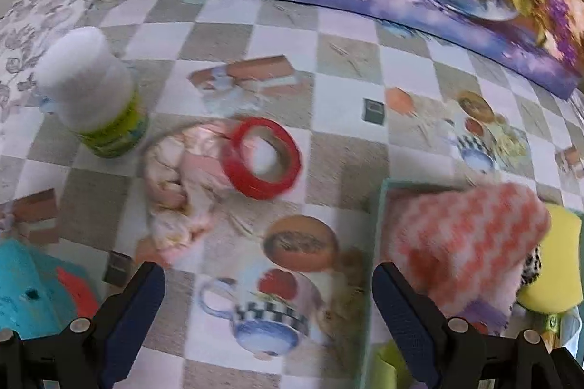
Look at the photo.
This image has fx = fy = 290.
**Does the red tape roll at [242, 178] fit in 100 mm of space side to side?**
yes

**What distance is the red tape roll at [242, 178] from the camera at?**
Roughly 0.192 m.

